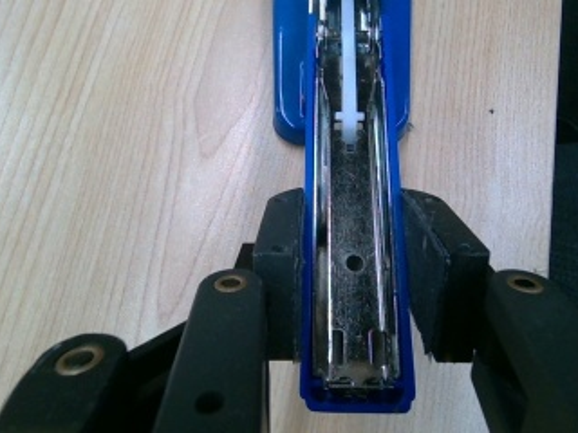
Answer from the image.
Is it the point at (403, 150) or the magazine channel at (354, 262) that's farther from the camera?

The point at (403, 150)

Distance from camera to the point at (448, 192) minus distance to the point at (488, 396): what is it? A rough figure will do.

About 3 inches

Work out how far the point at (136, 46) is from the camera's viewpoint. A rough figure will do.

About 6 inches

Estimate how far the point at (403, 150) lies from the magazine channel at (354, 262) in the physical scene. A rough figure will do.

About 3 inches

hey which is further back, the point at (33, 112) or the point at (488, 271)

The point at (33, 112)

